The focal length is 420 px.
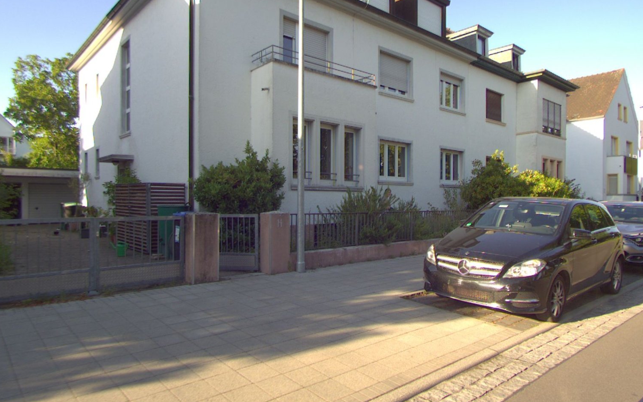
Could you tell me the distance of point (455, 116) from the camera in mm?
17987

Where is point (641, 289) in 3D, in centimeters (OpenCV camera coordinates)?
(566, 151, 778)

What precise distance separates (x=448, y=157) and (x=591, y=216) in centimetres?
1302

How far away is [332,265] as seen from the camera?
28.6 feet

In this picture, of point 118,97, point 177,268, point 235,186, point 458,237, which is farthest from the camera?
point 118,97

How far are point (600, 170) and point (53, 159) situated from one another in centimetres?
4035

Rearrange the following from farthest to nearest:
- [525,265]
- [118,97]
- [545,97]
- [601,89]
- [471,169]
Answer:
1. [601,89]
2. [545,97]
3. [471,169]
4. [118,97]
5. [525,265]

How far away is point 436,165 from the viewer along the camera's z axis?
17.1m

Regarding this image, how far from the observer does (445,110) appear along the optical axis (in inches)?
687

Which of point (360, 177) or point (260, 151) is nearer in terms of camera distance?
point (260, 151)

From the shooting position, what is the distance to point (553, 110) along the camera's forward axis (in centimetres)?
2252

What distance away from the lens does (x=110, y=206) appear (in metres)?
12.5

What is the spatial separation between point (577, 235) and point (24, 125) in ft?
112

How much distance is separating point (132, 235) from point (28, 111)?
23.9 metres

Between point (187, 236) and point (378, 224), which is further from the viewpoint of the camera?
point (378, 224)

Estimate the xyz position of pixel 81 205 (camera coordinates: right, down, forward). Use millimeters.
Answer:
(-10590, 188, 18249)

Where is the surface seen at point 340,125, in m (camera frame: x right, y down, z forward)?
(0.51, -2.05, 12.04)

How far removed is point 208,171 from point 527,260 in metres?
6.55

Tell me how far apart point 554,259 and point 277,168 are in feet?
21.4

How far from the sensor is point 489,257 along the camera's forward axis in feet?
18.5

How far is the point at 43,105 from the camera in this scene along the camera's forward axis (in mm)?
29756

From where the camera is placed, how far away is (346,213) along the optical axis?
10.2 m

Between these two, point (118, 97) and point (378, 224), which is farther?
point (118, 97)
